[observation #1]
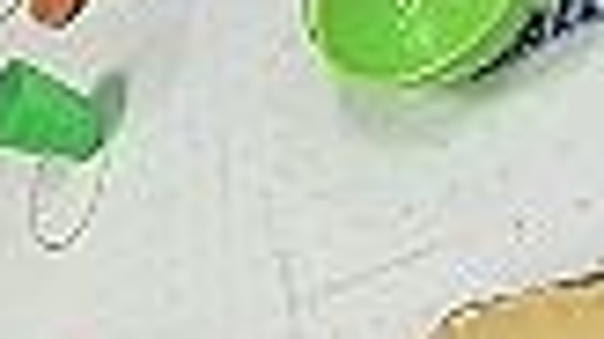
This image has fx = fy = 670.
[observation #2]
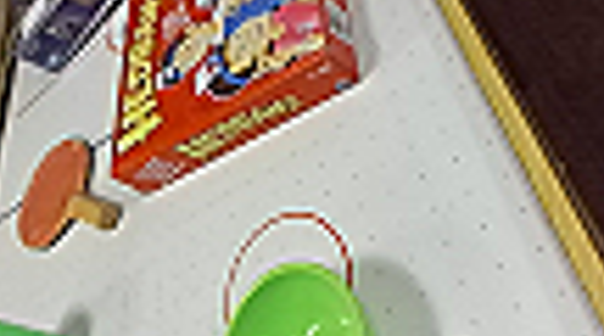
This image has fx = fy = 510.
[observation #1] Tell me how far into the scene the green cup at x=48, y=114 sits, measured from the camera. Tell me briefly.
That's 20.2 inches.
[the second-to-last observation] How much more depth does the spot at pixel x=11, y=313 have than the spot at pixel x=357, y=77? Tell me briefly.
Roughly 10.7 inches farther from the camera.
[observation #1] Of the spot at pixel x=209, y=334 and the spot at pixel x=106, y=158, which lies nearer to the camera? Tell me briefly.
The spot at pixel x=209, y=334 is nearer.
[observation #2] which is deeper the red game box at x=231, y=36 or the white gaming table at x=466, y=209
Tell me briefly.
The red game box, I'd say.
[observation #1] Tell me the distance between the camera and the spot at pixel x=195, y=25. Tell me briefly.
The spot at pixel x=195, y=25 sits about 19.9 inches away.
